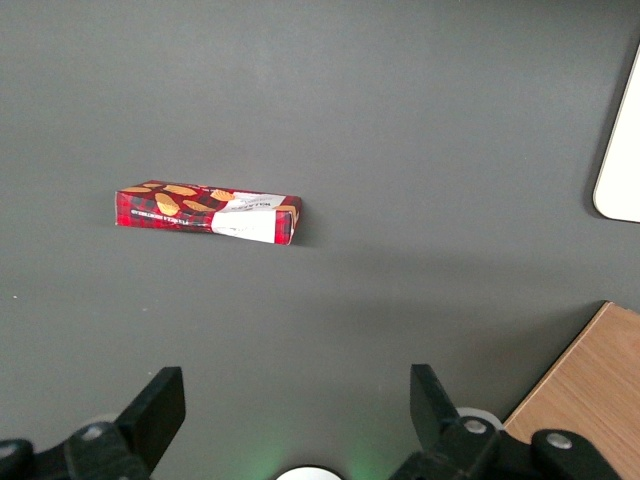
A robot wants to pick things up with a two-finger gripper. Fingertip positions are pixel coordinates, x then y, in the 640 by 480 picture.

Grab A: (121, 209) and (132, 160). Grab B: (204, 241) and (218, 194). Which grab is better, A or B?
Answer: B

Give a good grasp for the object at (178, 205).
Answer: [[168, 180], [189, 242]]

